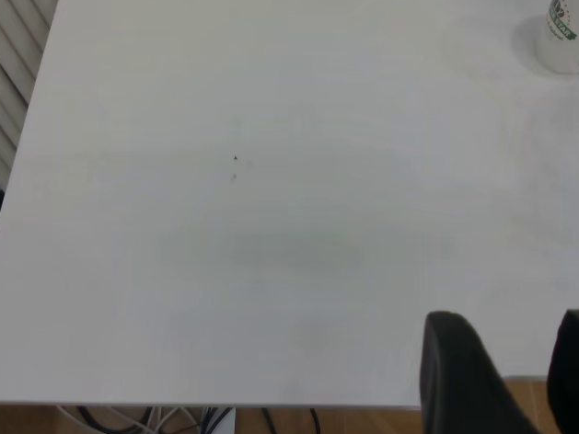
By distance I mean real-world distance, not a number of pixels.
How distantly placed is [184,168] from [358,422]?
0.765 m

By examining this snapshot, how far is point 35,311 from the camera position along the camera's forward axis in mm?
511

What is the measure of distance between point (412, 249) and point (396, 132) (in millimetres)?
133

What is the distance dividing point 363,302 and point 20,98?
25.17 inches

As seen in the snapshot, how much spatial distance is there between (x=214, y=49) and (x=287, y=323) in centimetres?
33.1

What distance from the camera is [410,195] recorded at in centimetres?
55.2

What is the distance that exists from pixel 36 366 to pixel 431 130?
435 millimetres

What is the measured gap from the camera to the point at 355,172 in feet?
1.856

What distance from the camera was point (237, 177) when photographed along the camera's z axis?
56.7cm

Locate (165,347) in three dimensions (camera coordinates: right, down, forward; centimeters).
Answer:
(-10.8, 11.4, 49.2)

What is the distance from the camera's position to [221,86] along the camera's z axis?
62.0 centimetres

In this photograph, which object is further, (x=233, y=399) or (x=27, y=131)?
(x=27, y=131)

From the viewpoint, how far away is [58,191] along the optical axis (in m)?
0.566

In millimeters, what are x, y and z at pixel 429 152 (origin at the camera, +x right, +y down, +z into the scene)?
(142, -66, 574)

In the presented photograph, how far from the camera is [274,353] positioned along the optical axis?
0.486 m

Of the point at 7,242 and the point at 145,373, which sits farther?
the point at 7,242

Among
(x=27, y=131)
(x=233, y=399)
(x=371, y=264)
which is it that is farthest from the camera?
(x=27, y=131)

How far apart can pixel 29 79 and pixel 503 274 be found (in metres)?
0.733

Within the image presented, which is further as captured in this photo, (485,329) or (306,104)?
(306,104)

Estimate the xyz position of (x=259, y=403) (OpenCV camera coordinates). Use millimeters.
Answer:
(-25, 155, 468)

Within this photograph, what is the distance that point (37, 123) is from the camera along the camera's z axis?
0.604 m

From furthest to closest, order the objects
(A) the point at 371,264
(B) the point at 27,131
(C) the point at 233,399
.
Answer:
1. (B) the point at 27,131
2. (A) the point at 371,264
3. (C) the point at 233,399

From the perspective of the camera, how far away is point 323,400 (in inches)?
18.38
